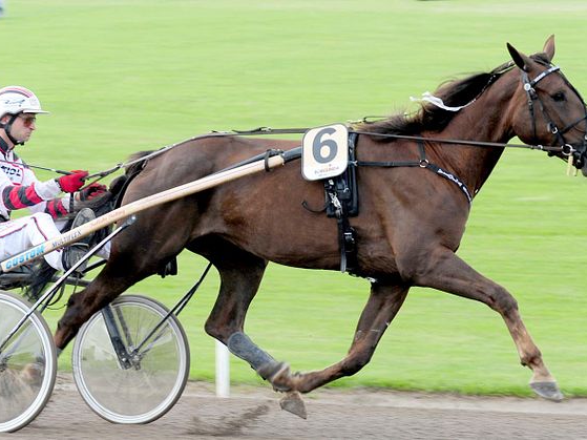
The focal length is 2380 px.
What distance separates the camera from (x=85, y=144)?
33.3 m

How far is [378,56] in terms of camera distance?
50230 mm

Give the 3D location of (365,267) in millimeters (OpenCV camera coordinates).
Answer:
(352, 230, 11557)

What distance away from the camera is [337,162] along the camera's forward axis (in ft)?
37.0

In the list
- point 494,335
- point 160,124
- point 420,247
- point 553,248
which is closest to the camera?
point 420,247

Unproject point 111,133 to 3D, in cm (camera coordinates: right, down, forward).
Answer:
(-269, -127, 3517)

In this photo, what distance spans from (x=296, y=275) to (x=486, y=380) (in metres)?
6.79

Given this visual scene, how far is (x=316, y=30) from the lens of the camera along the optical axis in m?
59.4

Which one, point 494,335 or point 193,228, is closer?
point 193,228

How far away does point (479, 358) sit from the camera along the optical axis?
586 inches

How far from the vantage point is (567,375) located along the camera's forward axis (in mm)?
13822

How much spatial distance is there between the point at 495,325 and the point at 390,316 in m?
4.98

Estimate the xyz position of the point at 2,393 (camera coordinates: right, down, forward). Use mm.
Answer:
(-1443, 860, 11788)

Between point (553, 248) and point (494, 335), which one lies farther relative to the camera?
point (553, 248)

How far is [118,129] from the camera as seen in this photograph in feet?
118

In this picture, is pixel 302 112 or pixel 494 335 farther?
pixel 302 112

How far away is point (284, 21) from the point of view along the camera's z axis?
207 ft

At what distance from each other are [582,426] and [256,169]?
6.72 feet

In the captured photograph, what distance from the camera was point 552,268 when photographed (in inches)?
801

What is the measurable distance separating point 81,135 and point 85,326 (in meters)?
22.5

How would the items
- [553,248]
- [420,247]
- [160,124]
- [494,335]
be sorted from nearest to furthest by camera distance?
[420,247] < [494,335] < [553,248] < [160,124]

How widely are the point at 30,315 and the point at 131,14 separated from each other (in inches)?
2265

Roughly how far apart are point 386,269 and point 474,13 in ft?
175
